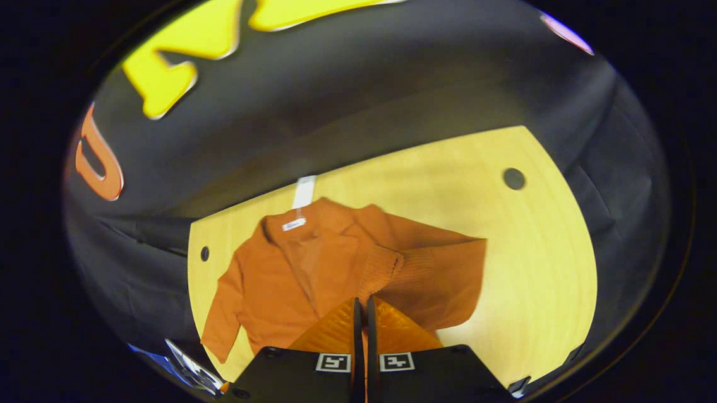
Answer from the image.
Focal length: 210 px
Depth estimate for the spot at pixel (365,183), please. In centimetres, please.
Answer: Approximately 44.4 cm.
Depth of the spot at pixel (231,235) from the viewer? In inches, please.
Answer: Estimated at 19.3 in.
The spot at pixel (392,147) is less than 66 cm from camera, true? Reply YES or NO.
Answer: YES
